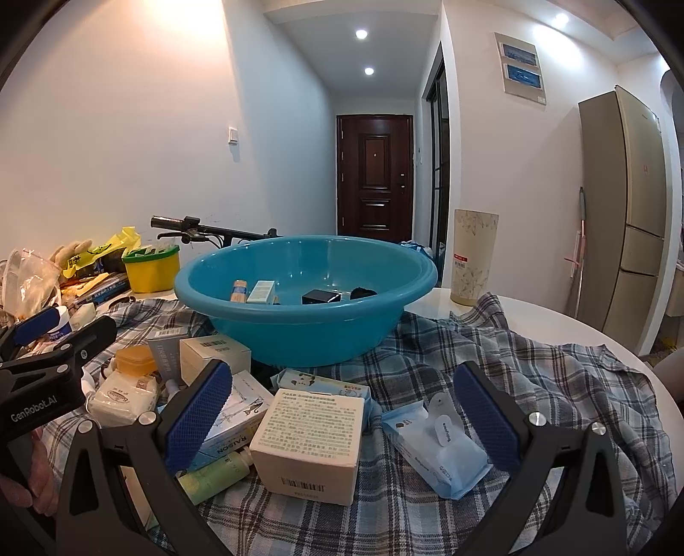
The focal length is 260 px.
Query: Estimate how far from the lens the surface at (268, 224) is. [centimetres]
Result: 180
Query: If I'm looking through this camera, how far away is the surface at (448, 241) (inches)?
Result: 65
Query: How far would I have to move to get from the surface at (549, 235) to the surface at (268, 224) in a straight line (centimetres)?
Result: 193
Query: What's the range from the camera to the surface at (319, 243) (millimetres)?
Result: 496
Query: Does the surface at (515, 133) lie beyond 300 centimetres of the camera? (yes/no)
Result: no
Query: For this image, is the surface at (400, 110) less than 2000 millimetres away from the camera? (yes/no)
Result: no
